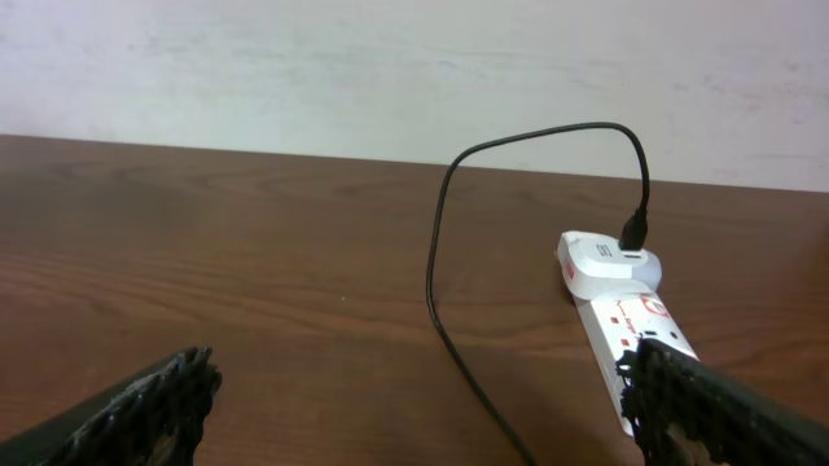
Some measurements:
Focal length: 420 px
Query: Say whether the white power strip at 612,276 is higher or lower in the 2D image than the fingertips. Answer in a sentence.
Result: The white power strip at 612,276 is higher in the 2D image.
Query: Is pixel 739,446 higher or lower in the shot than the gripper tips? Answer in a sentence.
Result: In the shot, pixel 739,446 appears lower than the gripper tips.
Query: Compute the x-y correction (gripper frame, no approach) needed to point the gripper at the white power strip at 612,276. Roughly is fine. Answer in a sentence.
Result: The gripper should go 0.15 meters to the right and 0.09 meters down.
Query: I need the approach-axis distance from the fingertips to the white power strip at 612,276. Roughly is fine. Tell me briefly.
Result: Estimated 0.21 meters.
